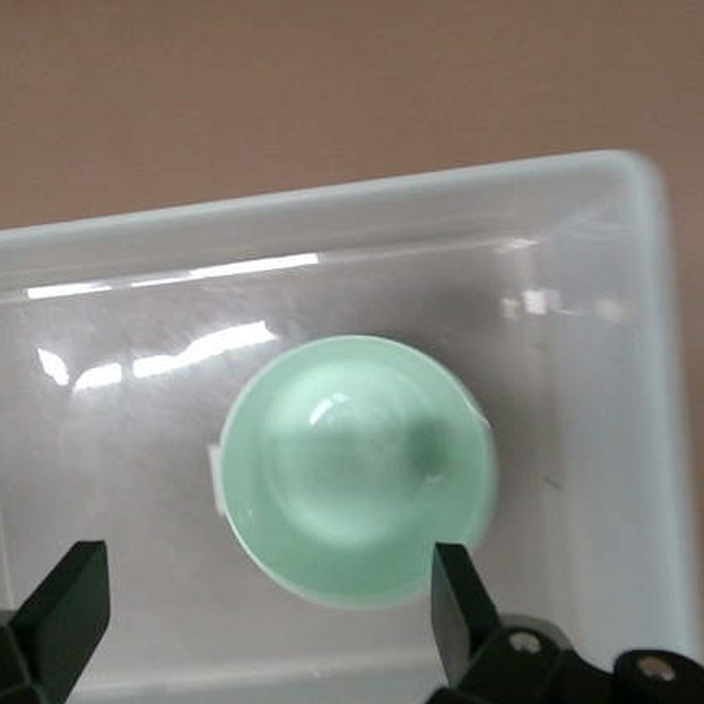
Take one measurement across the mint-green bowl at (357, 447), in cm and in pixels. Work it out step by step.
Physical size ≈ 12.4 cm
Edges: (221, 470), (495, 470)
Size in the image = 495 - 221 = 274 px
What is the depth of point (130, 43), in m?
0.323
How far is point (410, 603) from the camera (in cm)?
32.8
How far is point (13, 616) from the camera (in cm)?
11.9
